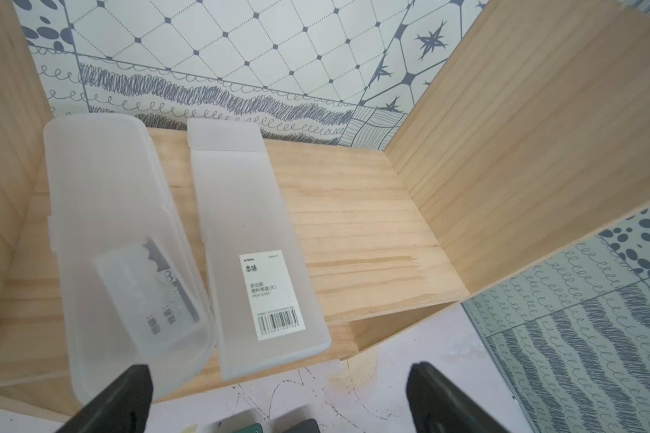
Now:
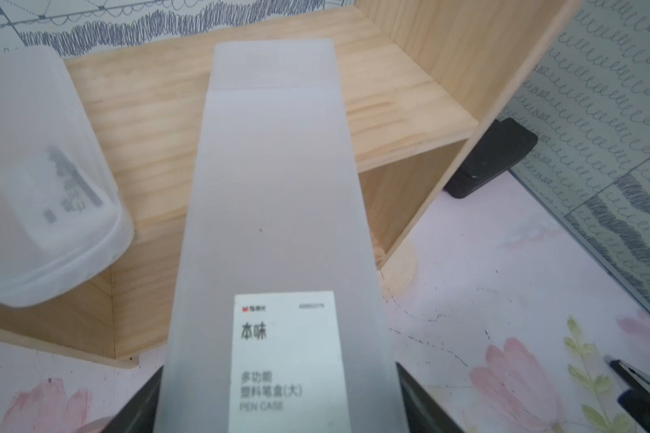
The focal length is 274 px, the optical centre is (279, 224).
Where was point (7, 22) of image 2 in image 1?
[72, 51]
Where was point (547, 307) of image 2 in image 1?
hidden
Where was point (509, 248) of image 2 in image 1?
[448, 360]
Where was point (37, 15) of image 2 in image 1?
[105, 55]
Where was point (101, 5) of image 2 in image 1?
[168, 67]
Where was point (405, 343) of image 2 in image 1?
out of view
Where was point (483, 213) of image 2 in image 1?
[432, 323]
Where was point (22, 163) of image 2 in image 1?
[123, 255]
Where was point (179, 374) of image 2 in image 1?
moved
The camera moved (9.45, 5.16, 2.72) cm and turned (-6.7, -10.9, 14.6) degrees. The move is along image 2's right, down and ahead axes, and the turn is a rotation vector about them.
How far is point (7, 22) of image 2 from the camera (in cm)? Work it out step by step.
Same point in image 1: (72, 51)
Lens distortion: small, but non-square pixels can throw off triangulation
Estimated depth ≈ 32.4 cm
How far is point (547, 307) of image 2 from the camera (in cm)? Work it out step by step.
Same point in image 1: hidden, so can't triangulate
Estimated depth ≈ 41.9 cm
